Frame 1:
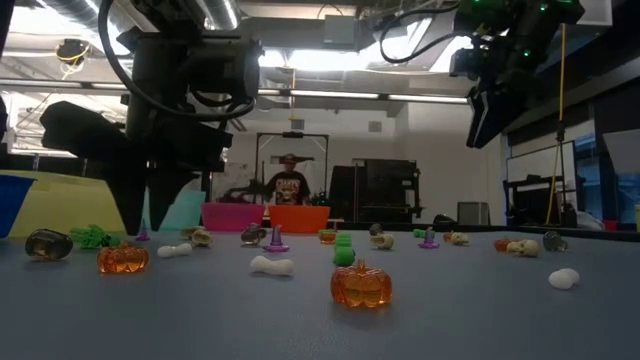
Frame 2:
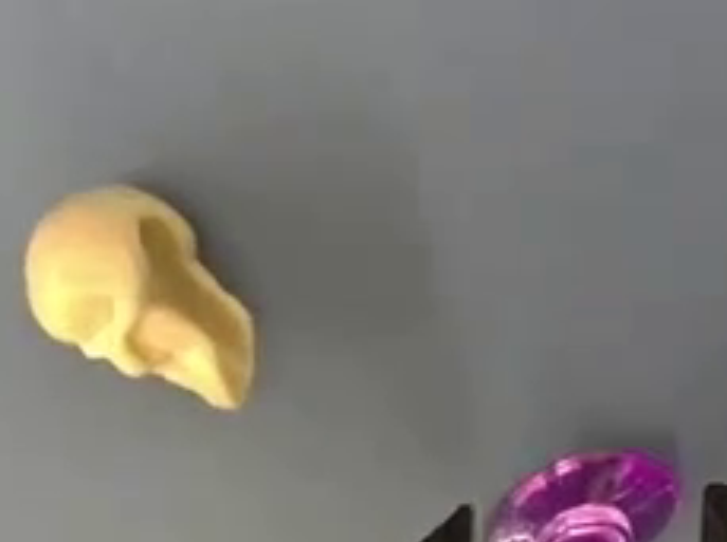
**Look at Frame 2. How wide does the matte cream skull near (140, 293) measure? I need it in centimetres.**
1.6

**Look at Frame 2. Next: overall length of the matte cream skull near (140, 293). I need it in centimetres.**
2.3

